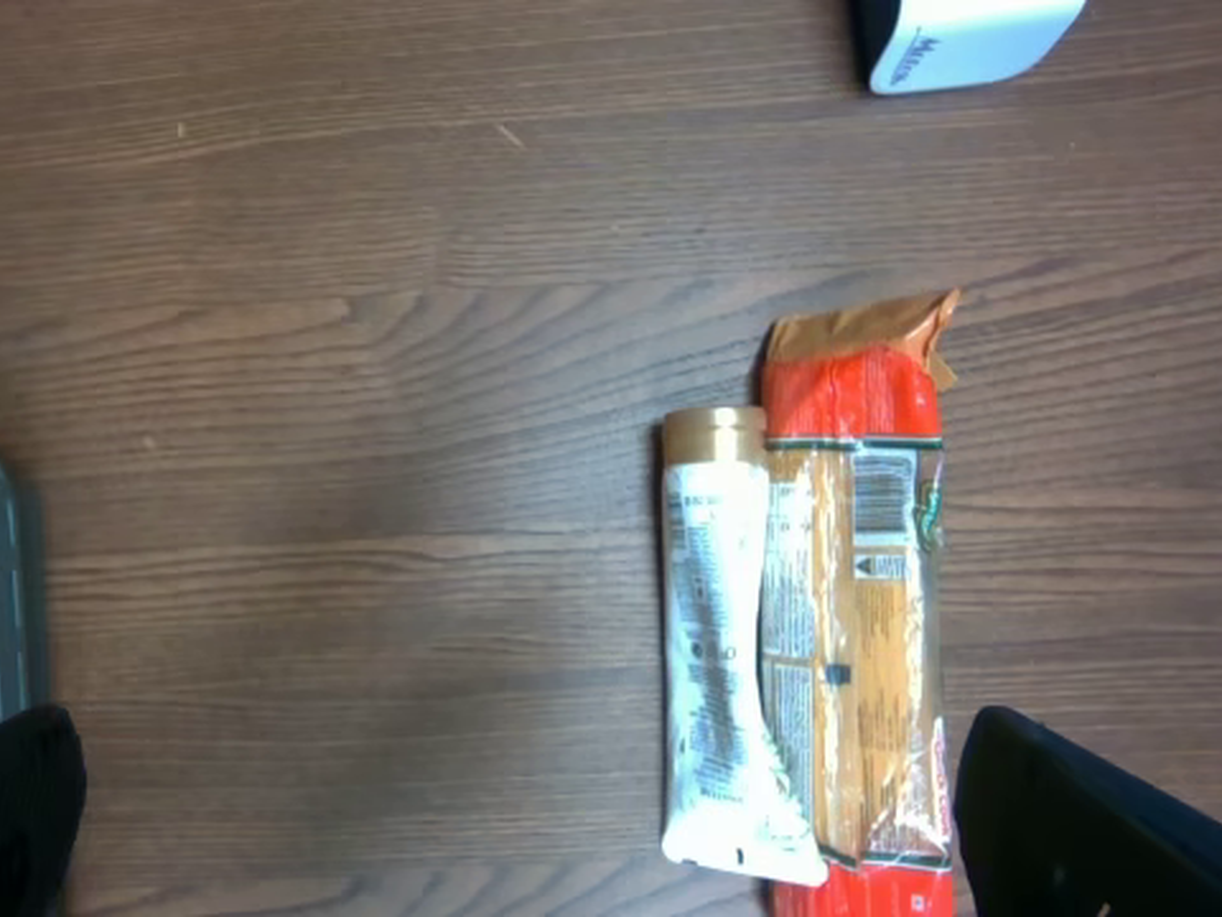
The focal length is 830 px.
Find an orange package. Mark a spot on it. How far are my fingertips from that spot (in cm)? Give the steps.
Where the fingertips would meet: pixel (500, 754), depth: about 9.5 cm
Orange package: pixel (856, 373), depth: about 36.9 cm
Forward = object depth - fingertip depth = 36.9 - 9.5 = 27.4 cm
Right of the fingertips: about 15.7 cm
Down from the fingertips: about -7.3 cm
Straight-line distance = sqrt(forward^2 + right^2 + down^2) = sqrt(27.4^2 + 15.7^2 + (-7.3)^2) = 32.4 cm
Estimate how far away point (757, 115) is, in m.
0.432
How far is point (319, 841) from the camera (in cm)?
40.1
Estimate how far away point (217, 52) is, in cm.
43.9
